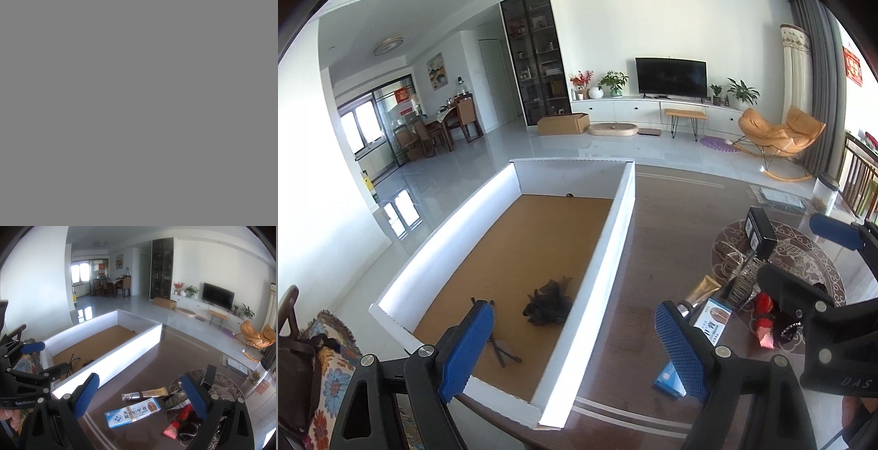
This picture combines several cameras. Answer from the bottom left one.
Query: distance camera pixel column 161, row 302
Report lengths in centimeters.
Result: Pixel column 161, row 302 sits about 278.9 centimeters away.
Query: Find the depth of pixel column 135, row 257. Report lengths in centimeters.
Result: Close to 329.9 centimeters.
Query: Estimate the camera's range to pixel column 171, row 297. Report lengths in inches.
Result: It's about 111.4 inches away.
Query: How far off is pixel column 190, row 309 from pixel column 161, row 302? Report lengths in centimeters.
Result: I get 82.9 centimeters.
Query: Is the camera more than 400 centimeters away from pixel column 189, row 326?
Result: no
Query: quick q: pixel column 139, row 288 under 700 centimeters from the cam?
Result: yes
